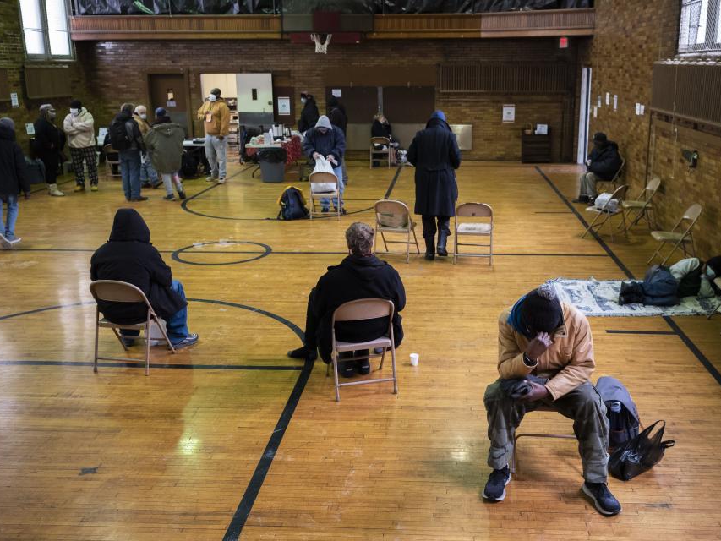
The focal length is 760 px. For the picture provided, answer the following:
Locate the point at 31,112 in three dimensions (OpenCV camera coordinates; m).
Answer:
(-6.55, -3.16, 15.19)

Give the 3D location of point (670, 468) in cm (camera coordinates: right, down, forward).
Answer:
(177, 113, 430)

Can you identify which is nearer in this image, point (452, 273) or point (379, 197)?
point (452, 273)

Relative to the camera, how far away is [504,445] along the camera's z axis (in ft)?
13.0

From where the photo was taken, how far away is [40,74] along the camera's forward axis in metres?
15.4

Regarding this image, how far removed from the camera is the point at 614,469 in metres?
4.22

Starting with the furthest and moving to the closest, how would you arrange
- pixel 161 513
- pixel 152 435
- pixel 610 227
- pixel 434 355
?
pixel 610 227 → pixel 434 355 → pixel 152 435 → pixel 161 513

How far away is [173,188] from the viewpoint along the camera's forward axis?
13.9m

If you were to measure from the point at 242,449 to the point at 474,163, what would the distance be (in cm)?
1378

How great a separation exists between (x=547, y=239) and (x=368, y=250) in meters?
5.27

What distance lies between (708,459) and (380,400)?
6.83ft

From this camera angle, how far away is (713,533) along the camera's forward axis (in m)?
3.70

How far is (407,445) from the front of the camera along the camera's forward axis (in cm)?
462

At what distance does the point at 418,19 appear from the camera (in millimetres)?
16659

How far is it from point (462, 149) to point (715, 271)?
1095 centimetres

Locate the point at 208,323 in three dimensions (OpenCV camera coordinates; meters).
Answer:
(-1.36, 0.47, 6.82)

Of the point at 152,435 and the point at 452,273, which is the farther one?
the point at 452,273

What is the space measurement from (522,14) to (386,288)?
12.6 m

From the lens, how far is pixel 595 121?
14.9m

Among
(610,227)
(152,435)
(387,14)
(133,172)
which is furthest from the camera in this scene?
(387,14)

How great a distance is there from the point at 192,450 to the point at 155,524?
75cm

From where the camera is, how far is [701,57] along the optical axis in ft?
28.6

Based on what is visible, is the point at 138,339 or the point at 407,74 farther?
the point at 407,74
